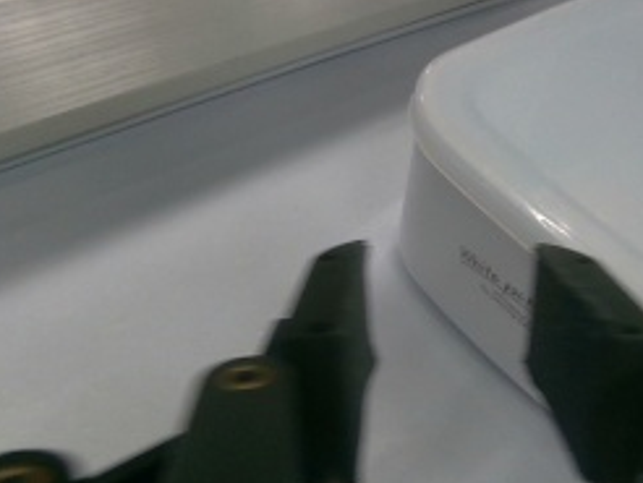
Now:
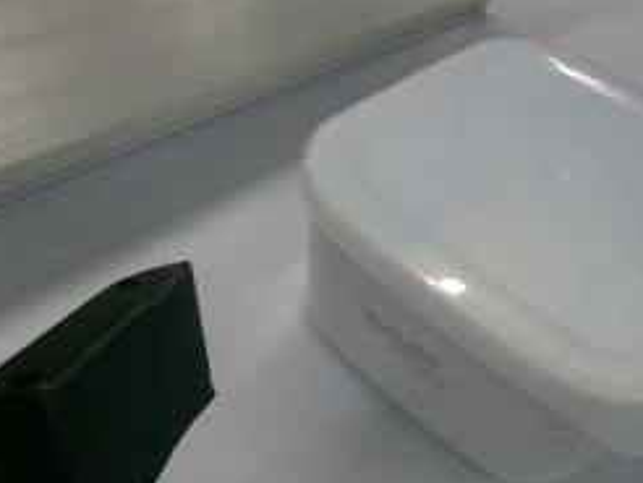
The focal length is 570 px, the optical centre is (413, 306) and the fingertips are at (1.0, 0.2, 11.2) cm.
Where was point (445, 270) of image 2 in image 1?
[555, 207]
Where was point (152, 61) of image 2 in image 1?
[264, 2]
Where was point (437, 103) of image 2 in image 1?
[552, 47]
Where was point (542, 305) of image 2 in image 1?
out of view
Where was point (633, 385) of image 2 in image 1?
out of view
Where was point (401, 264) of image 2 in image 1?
[510, 198]
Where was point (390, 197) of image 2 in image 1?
[502, 133]
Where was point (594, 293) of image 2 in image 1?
out of view
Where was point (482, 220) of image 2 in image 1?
[594, 164]
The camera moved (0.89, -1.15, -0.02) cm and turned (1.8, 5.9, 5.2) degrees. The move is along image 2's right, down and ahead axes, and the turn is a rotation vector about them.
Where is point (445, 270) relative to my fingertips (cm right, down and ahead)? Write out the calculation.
Match in image 1: (555, 207)
Lens distortion: small
Corrected for the turn = (555, 207) rotated by (-1.8, -5.9, -5.2) degrees = (485, 218)
Disparity in y = 218 − 270 = -52 px
Pixels from centre = 218 − 306 = -88 px
Depth = (focal length × move down − pixels from centre × move ahead) / disparity = (570 × (-1.15) − (-88) × (-0.02)) / (-52) = (-655.5 − 1.76) / (-52) = -657.26 / (-52) = 12.6 cm
Right of the camera = (x − centre x) × depth / focal length = (445 − 413) × 12.6 / 570 = 0.7 cm
Down from the camera = (y − centre y) × depth / focal length = (270 − 306) × 12.6 / 570 = -0.8 cm
From the fingertips = (right, down, depth) − fingertips = (0.7, -0.8, 12.6) − (1.0, 0.2, 11.2) = (-0.3, -1.0, 1.4) cm
Would the fingertips close on that exact spot? no
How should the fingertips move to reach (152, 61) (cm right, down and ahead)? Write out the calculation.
Match in image 1: (264, 2)
Lens distortion: small
Corrected for the turn = (264, 2) rotated by (-1.8, -5.9, -5.2) degrees = (175, 32)
Disparity in y = 32 − 61 = -29 px
Pixels from centre = 32 − 306 = -274 px
Depth = (focal length × move down − pixels from centre × move ahead) / disparity = (570 × (-1.15) − (-274) × (-0.02)) / (-29) = (-655.5 − 5.48) / (-29) = -660.98 / (-29) = 22.8 cm
Right of the camera = (x − centre x) × depth / focal length = (152 − 413) × 22.8 / 570 = -10.4 cm
Down from the camera = (y − centre y) × depth / focal length = (61 − 306) × 22.8 / 570 = -9.8 cm
From the fingertips = (right, down, depth) − fingertips = (-10.4, -9.8, 22.8) − (1.0, 0.2, 11.2) = (-11.4, -10.0, 11.6) cm
Would the fingertips close on that exact spot? no
